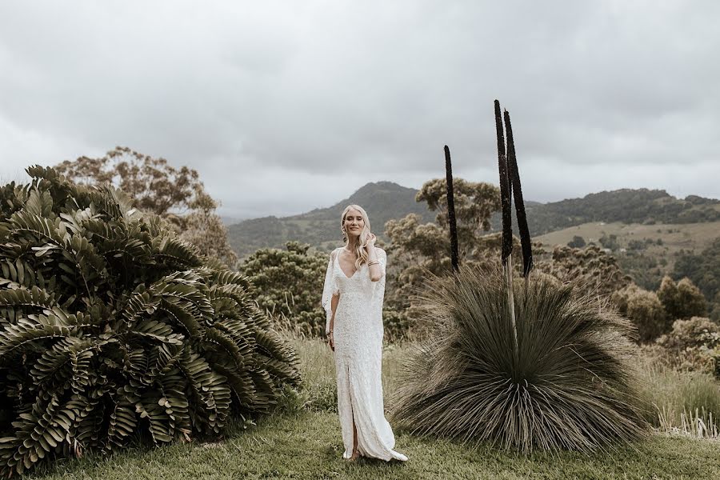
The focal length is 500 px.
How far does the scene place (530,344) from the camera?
4.69 metres

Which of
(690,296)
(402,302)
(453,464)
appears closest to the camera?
(453,464)

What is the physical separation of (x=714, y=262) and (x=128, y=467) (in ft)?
136

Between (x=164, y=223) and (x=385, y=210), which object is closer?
(x=164, y=223)

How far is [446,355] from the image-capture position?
16.2 ft

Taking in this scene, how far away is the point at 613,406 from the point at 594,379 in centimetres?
27

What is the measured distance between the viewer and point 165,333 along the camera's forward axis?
4.54 meters

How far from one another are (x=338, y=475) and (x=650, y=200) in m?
70.0

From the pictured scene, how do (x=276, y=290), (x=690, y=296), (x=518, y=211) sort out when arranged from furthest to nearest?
(x=690, y=296) → (x=276, y=290) → (x=518, y=211)

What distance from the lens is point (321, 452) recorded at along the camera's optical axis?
14.6ft

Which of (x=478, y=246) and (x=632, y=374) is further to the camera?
(x=478, y=246)

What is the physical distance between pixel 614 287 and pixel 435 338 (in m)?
23.7

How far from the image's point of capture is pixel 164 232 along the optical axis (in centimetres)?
544

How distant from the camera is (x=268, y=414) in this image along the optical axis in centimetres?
539

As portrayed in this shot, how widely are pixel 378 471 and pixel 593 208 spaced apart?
60717mm

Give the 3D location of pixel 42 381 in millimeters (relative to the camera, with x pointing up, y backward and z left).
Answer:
(-1133, -4039, 2546)

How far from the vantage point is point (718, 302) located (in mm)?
29766

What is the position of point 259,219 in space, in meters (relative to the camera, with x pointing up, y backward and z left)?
(2.30, -56.81, 11.34)

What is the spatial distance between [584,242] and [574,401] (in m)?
44.5

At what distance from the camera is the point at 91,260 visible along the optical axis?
15.1ft

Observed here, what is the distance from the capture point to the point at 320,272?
13695 mm

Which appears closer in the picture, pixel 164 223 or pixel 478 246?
pixel 164 223

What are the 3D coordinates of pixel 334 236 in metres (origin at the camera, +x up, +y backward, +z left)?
(0.37, -51.19, 2.64)
